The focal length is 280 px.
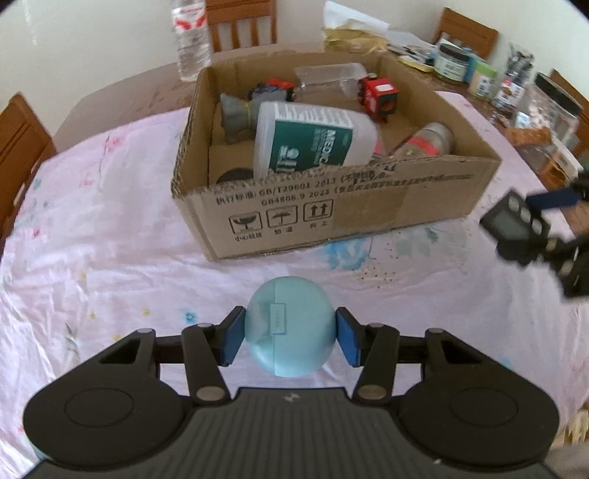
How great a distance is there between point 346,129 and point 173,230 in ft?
0.540

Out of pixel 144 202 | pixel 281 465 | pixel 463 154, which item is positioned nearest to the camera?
pixel 281 465

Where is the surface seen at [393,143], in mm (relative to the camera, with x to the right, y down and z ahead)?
(111, -114, 270)

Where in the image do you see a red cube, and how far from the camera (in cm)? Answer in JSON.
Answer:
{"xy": [379, 96], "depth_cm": 25.3}

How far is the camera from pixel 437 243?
21.9 centimetres

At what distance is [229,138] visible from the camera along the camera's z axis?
255mm

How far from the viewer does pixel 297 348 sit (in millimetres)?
127

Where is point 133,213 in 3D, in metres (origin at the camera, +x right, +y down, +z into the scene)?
(-0.156, -0.033, 0.236)

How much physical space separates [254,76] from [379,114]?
0.167 metres

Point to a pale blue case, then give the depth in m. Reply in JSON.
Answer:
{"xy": [291, 326], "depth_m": 0.130}

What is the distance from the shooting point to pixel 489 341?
0.169 meters

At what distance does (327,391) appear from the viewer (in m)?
0.060

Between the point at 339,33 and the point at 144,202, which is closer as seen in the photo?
the point at 144,202

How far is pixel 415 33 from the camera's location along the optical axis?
41.30 inches

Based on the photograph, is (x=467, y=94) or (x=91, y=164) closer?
(x=91, y=164)

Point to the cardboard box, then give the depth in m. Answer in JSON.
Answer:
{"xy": [331, 206], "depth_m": 0.180}

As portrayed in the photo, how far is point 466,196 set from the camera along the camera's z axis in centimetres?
20.0

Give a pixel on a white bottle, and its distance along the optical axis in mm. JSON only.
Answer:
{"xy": [313, 136], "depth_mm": 173}

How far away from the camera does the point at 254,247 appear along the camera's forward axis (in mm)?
200

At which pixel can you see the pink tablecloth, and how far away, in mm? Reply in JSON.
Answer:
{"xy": [110, 228], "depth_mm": 226}

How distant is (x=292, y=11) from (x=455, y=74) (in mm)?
915

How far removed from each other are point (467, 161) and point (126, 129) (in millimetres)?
418
